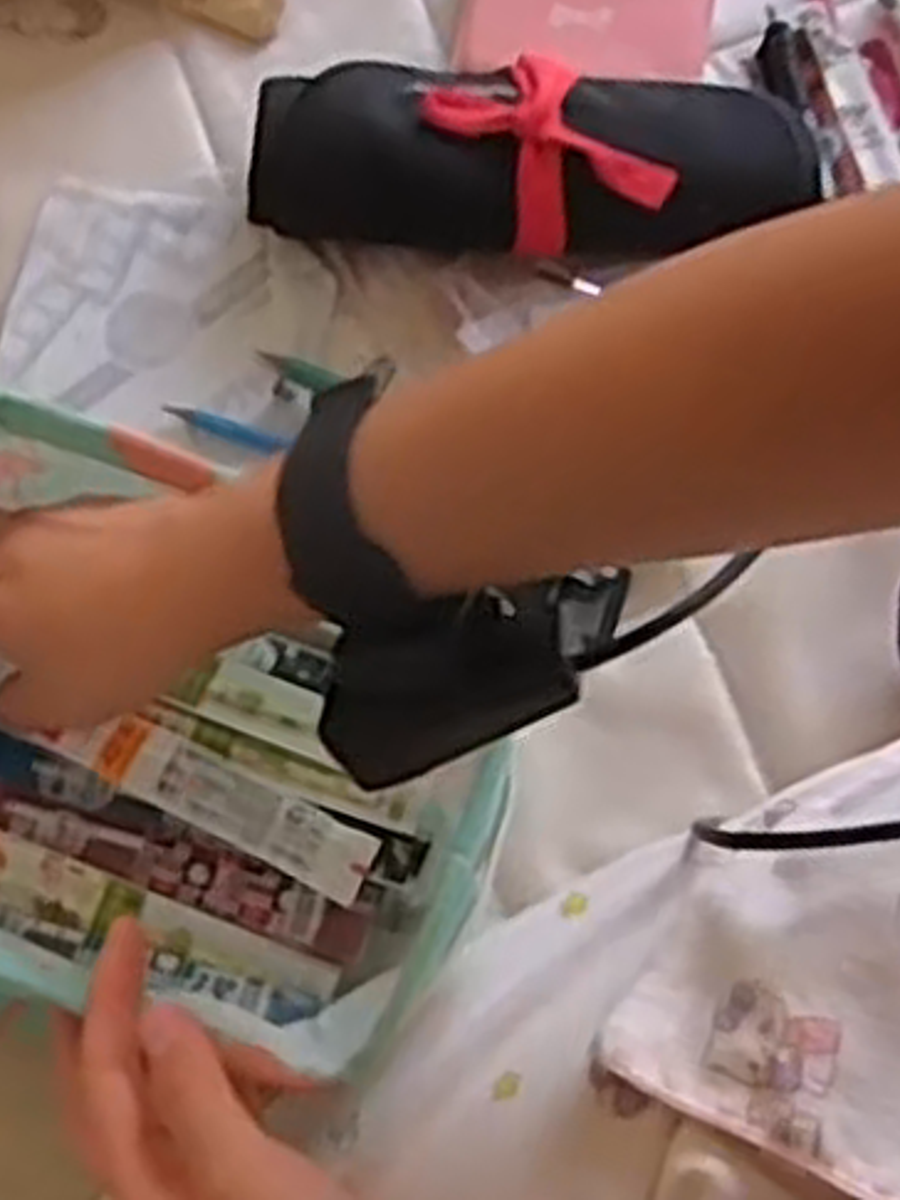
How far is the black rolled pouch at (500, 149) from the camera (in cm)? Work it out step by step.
Edge pixels: (250, 149), (823, 178)
Actual span ≈ 21.8 cm
Apparent span = √((823 − 250)² + (178 − 149)²) = 574 px
Focal length ≈ 1660 px
Distance = focal length × actual span / apparent span = 1660 × 21.8 / 574 = 63.0 cm
